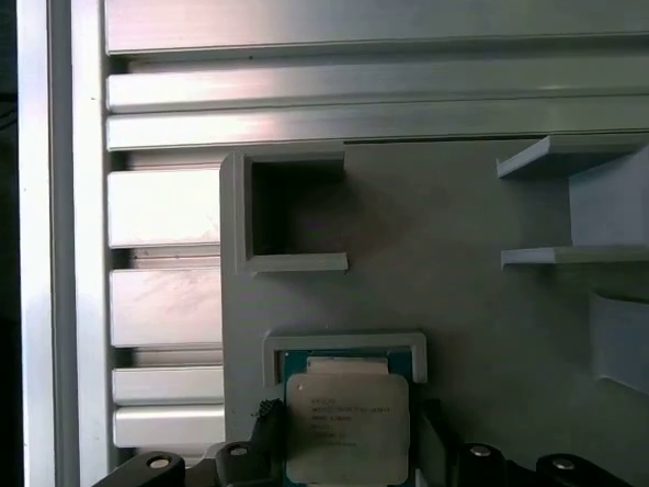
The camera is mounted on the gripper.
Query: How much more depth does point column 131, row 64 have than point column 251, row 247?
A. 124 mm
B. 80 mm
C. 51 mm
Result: C
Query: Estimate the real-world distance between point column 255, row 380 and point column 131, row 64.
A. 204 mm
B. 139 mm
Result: B
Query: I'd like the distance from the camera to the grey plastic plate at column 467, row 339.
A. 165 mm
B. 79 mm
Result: A
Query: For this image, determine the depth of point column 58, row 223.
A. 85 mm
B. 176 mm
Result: B
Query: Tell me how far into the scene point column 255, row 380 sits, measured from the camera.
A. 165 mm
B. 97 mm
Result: A
